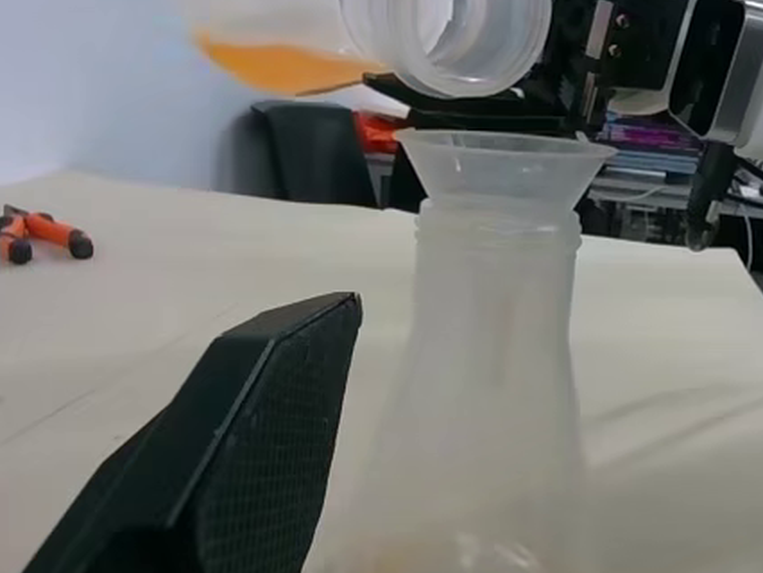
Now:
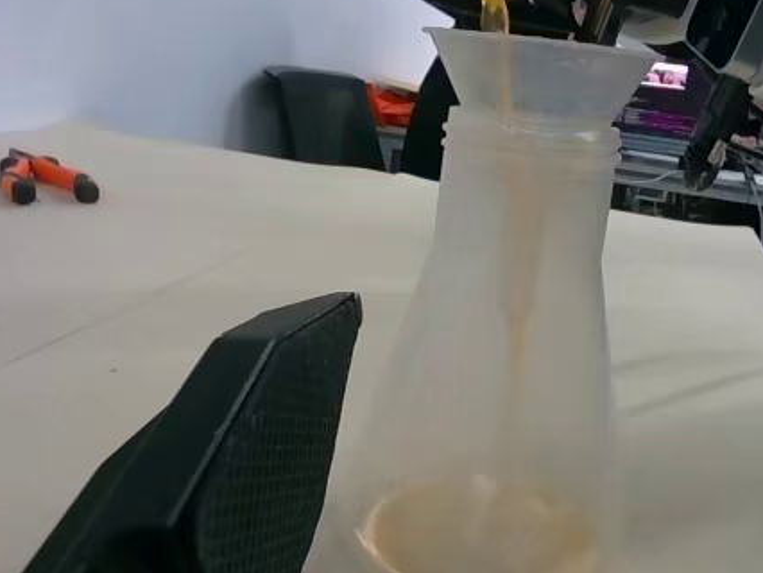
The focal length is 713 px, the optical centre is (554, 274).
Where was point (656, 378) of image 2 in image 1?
[637, 416]
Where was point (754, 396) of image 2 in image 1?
[733, 429]
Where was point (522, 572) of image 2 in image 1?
out of view
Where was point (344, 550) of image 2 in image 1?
out of view
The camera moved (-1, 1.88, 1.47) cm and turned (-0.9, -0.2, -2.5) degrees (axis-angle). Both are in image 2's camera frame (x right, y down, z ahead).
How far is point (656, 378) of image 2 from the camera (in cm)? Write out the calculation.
Match in image 1: (637, 416)
Lens distortion: small
With the camera's turn undone = (637, 416) rotated by (0.9, 0.2, 2.5) degrees = (633, 408)
Disparity in y = 408 - 378 = 30 px
Pixels from centre = 408 - 274 = 134 px
Depth = (focal length * move down - pixels from centre * move ahead) / disparity = (713 * 1.88 - 134 * 1.47) / 30 = (1340.44 - 196.98) / 30 = 1143.46 / 30 = 38.1 cm
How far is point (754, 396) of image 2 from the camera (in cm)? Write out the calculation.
Match in image 1: (733, 429)
Lens distortion: small
With the camera's turn undone = (733, 429) rotated by (0.9, 0.2, 2.5) degrees = (728, 425)
Disparity in y = 425 - 396 = 29 px
Pixels from centre = 425 - 274 = 151 px
Depth = (focal length * move down - pixels from centre * move ahead) / disparity = (713 * 1.88 - 151 * 1.47) / 29 = (1340.44 - 221.97) / 29 = 1118.47 / 29 = 38.6 cm
